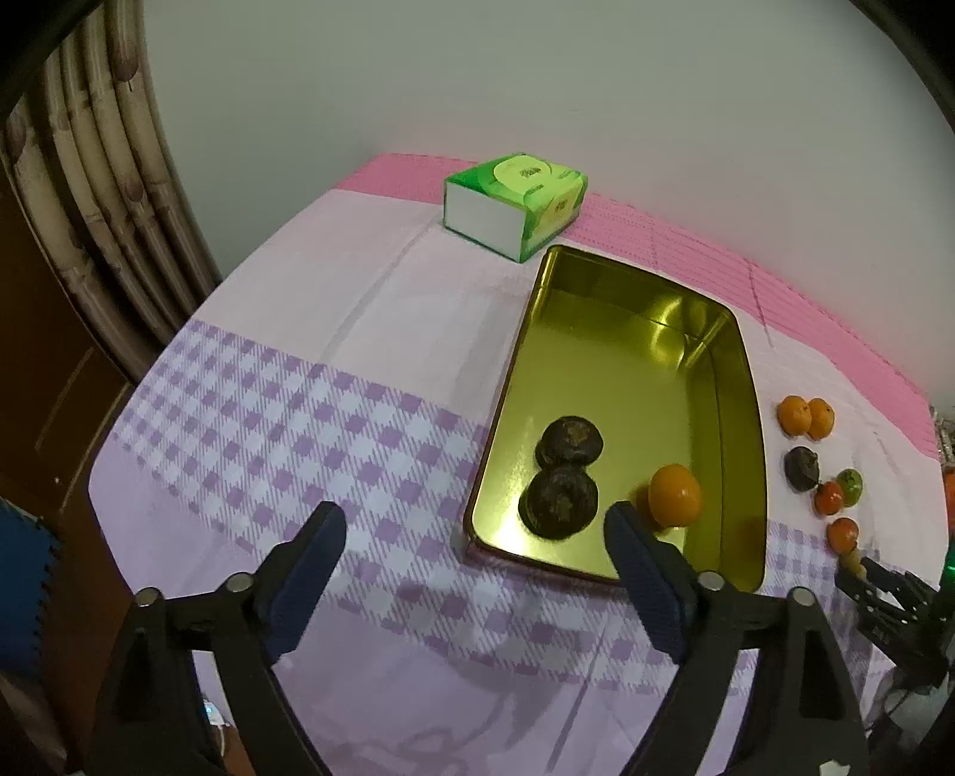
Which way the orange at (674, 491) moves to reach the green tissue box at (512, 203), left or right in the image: left.
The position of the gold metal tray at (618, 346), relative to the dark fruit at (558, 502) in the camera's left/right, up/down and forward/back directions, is 72 mm right, 100 mm up and 94 mm forward.
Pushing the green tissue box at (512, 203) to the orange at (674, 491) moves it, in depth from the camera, closer
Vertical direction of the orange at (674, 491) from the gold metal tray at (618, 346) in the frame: down
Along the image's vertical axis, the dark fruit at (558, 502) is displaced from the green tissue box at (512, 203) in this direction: down.
